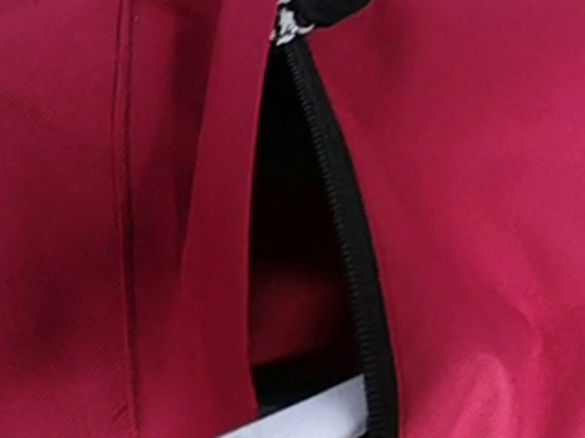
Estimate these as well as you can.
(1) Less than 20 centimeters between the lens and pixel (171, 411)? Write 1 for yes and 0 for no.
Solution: 1
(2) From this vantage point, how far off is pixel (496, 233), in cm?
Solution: 18.2 centimeters
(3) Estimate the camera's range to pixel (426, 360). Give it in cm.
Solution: 14.0 centimeters
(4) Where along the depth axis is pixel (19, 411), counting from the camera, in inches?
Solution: 6.3 inches
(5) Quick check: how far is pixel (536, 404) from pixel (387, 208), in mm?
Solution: 72 millimeters
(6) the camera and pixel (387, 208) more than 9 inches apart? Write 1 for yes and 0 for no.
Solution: 0
